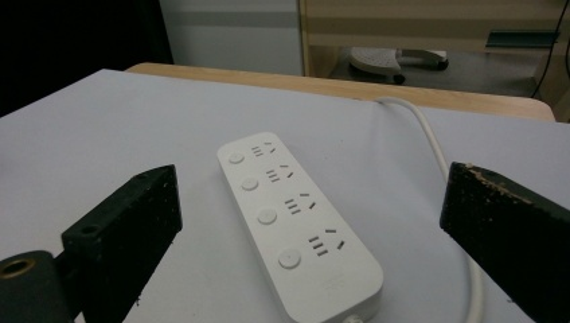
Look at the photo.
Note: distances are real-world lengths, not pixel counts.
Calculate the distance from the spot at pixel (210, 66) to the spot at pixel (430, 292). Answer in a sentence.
Measured in 3D, the distance from the spot at pixel (210, 66) to the spot at pixel (430, 292) is 166.0 centimetres.

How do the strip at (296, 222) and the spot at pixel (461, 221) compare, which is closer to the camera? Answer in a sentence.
The nearer to the camera, of the strip at (296, 222) and the spot at pixel (461, 221), is the spot at pixel (461, 221).

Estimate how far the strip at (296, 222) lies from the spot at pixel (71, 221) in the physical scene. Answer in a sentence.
Measured point to point, the spot at pixel (71, 221) and the strip at (296, 222) are 23.4 centimetres apart.

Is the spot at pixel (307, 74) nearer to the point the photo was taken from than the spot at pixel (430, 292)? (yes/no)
no

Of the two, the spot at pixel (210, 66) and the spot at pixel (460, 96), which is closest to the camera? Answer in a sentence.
When the spot at pixel (210, 66) and the spot at pixel (460, 96) are compared by distance to the camera, the closer is the spot at pixel (460, 96).

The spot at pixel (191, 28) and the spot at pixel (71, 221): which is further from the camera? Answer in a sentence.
Of the two, the spot at pixel (191, 28) and the spot at pixel (71, 221), the farther is the spot at pixel (191, 28).

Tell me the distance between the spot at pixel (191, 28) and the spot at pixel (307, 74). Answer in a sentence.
From the spot at pixel (191, 28) to the spot at pixel (307, 74) it is 66.4 centimetres.

